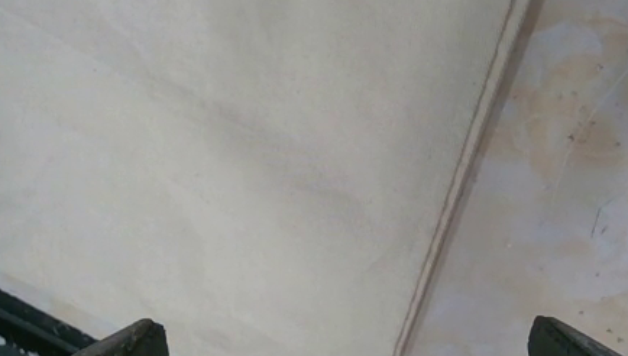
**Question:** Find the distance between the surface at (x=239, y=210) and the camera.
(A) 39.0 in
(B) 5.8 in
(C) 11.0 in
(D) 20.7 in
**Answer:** C

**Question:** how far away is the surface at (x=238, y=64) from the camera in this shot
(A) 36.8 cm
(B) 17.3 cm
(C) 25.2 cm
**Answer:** C

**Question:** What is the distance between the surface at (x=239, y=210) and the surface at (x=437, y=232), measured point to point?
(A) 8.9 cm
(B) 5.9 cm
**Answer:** A

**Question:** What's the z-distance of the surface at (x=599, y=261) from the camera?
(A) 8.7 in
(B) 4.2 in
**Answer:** A

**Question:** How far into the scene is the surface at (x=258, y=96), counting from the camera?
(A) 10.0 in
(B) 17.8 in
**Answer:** A

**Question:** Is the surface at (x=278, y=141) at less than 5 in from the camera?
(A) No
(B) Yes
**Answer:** A

